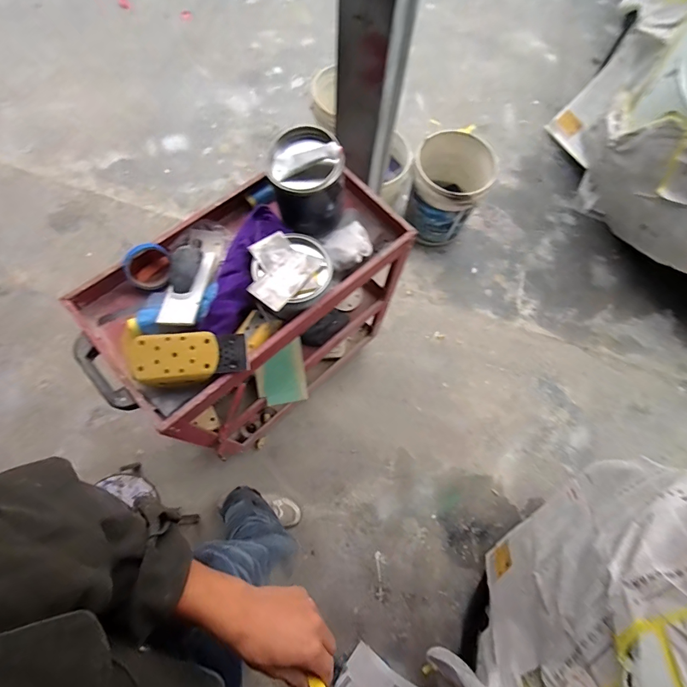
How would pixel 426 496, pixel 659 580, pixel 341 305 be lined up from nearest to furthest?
1. pixel 659 580
2. pixel 341 305
3. pixel 426 496

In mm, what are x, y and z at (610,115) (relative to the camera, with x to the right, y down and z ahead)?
(1036, -885, 1473)

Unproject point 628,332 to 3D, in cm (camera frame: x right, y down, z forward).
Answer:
(117.3, -4.4, 156.3)

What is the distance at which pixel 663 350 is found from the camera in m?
1.580

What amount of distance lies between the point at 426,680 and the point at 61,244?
6.992 feet

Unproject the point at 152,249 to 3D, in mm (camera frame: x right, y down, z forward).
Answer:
(-408, -201, 813)

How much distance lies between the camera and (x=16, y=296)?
155.8 centimetres

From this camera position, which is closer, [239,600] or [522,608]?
[239,600]

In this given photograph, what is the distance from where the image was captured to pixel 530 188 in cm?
183.6

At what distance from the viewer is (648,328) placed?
1.556 meters

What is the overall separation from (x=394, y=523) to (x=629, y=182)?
1524 millimetres

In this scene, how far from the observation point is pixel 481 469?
1348 mm

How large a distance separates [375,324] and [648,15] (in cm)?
142.5

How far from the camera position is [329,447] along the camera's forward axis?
139.4 cm

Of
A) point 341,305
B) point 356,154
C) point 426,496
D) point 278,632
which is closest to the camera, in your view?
point 278,632

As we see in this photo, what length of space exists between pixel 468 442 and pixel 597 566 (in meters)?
0.623

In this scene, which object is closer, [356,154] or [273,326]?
[273,326]

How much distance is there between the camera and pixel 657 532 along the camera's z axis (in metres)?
0.713

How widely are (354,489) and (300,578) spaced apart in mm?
327

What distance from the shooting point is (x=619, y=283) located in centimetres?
165.5

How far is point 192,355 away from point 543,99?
2.290m

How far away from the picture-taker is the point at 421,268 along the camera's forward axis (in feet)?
5.624

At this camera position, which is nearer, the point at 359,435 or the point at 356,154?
the point at 356,154
